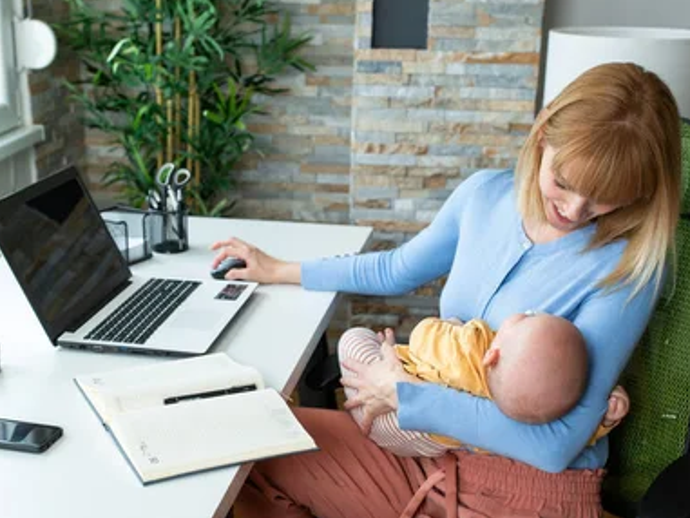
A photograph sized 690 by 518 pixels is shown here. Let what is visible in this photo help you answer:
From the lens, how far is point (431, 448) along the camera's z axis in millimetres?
1512

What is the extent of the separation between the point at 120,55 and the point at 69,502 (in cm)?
228

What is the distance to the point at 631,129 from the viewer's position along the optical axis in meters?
1.42

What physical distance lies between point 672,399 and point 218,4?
7.37 feet

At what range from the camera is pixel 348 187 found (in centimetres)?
352

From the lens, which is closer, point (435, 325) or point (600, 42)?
point (435, 325)

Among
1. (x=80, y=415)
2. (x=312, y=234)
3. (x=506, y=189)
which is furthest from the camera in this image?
(x=312, y=234)

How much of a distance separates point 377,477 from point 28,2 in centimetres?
201

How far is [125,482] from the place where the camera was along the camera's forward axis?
121 centimetres

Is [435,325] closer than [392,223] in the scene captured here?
Yes

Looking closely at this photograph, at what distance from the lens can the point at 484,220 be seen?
168cm

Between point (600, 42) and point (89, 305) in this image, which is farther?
point (600, 42)

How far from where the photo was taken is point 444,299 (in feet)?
5.59

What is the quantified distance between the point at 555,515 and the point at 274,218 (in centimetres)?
226

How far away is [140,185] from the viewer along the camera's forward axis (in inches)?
127

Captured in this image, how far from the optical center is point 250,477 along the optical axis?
1560 mm

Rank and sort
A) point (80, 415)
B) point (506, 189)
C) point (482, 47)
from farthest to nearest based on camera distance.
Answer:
point (482, 47) > point (506, 189) > point (80, 415)

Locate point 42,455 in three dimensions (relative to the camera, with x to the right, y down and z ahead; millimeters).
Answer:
(-393, 255, 1268)

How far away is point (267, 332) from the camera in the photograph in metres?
1.70

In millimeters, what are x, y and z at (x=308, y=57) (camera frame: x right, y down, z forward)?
(-123, -677, 3376)

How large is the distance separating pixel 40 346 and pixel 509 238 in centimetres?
79

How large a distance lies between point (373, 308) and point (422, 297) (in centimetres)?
16

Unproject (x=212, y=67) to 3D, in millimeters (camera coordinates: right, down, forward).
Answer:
(-427, -616, 3224)
